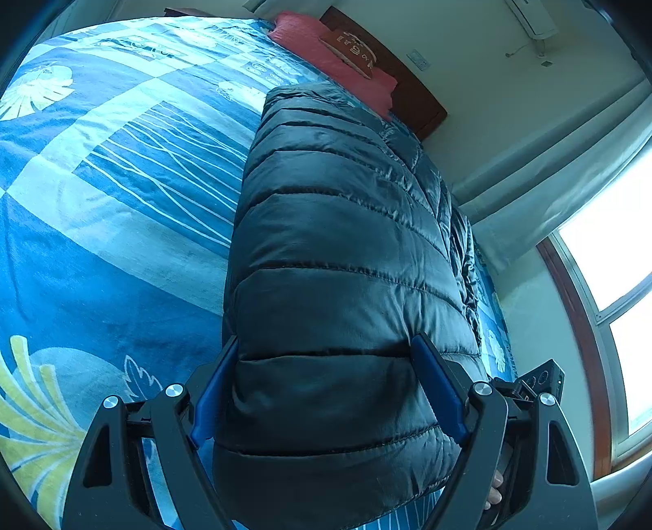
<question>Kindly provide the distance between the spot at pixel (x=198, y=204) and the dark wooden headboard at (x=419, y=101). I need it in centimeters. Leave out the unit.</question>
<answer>181.2</answer>
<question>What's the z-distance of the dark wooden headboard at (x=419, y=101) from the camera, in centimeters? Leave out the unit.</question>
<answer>135.6</answer>
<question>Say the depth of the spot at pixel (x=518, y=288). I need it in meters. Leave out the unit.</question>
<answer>0.748</answer>
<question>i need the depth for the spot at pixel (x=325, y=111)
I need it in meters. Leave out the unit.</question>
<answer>0.195</answer>
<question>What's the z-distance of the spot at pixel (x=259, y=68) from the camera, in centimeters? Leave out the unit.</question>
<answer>41.1</answer>
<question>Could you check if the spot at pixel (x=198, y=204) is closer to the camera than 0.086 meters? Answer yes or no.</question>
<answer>no</answer>
